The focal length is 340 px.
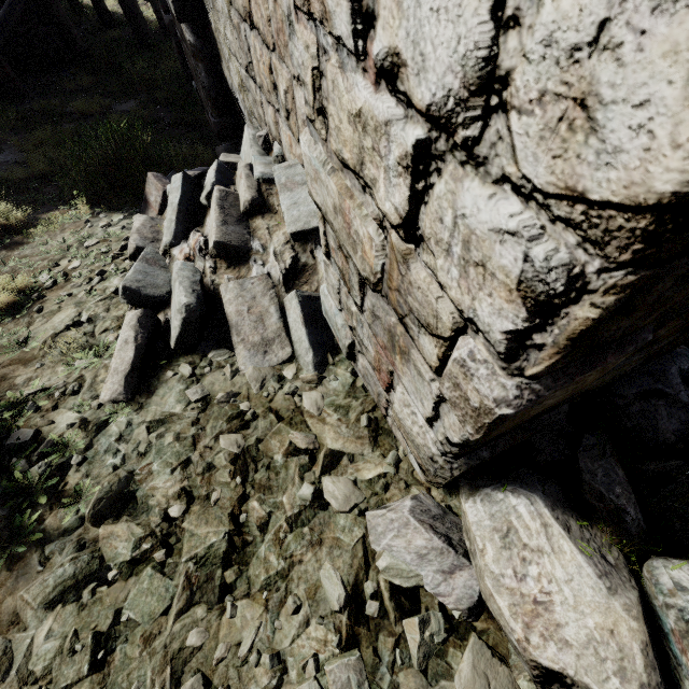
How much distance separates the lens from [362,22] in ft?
2.54

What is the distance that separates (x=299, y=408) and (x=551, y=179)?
1837 mm

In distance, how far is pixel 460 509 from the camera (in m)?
1.68

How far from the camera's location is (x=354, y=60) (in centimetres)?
86

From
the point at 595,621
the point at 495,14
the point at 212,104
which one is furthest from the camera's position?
the point at 212,104

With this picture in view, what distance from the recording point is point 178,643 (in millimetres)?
1377

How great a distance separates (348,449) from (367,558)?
534 millimetres

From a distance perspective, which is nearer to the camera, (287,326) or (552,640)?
(552,640)

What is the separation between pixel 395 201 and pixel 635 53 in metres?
0.61

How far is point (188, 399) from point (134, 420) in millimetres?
329

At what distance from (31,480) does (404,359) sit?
6.80 ft

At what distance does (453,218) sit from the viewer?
2.41 ft

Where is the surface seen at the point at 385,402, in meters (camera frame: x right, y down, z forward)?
(0.23, 0.31, 1.87)

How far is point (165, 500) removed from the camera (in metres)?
1.77

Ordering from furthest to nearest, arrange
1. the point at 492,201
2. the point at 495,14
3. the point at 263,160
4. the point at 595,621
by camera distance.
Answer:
the point at 263,160, the point at 595,621, the point at 492,201, the point at 495,14

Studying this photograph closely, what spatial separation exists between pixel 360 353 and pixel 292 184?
1.64 metres

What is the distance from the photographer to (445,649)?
4.37 ft

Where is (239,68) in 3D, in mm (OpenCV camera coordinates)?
(-1091, -2870, 3580)

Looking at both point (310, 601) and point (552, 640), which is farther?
point (310, 601)

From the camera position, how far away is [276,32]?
7.29ft

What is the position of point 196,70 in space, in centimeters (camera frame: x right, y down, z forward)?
(-188, -348, 438)

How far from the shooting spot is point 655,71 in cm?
35

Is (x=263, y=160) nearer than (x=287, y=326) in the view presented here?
No
